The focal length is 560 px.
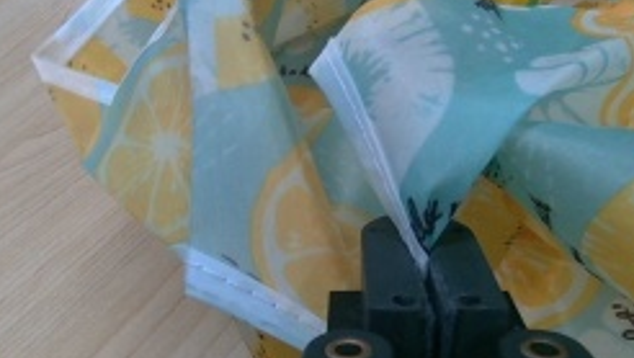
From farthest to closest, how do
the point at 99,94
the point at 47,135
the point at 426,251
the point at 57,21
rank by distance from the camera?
the point at 57,21 > the point at 47,135 > the point at 99,94 > the point at 426,251

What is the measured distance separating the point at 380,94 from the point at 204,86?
0.04 metres

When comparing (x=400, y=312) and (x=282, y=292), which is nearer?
(x=400, y=312)

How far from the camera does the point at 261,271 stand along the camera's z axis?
0.385ft

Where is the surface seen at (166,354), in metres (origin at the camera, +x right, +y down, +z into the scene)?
(-0.050, 0.058, 0.185)

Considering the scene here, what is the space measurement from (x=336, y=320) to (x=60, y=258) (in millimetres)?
163

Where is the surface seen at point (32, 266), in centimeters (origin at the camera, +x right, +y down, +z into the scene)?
(-10.7, 3.3, 21.6)

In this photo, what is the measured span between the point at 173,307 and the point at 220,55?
0.10 metres

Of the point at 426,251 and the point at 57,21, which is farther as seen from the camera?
the point at 57,21

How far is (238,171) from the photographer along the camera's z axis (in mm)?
118

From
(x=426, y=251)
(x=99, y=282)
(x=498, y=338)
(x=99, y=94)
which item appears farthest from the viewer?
(x=99, y=282)

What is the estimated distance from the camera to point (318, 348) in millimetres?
72

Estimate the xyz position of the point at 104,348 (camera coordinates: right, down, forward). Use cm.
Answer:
(-7.2, 5.8, 19.0)

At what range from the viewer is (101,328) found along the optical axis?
19.5cm

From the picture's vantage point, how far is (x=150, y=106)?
16.1 cm

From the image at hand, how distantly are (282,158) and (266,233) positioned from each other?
1.6cm

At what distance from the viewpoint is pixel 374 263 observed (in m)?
0.09

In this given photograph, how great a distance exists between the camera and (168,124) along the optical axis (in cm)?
15.7

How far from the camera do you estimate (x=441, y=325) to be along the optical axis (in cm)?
8.1

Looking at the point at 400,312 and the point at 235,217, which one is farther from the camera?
the point at 235,217

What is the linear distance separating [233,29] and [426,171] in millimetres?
60

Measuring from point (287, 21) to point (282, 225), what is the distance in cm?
9.8

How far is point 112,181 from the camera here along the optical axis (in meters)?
0.17
